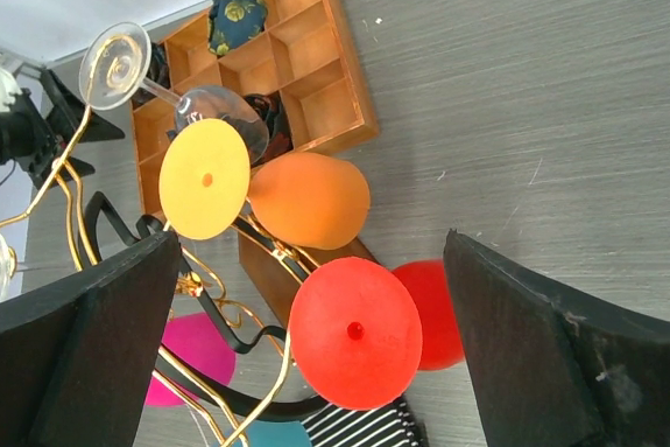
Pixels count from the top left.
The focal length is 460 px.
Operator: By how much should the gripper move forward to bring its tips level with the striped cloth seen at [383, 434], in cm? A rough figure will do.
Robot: 2 centimetres or so.
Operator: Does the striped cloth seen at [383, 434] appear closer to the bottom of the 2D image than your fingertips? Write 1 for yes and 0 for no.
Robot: 1.
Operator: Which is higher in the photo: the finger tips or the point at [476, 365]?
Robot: In the photo, the finger tips appear higher than the point at [476, 365].
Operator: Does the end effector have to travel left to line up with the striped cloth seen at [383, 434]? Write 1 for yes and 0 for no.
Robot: 0
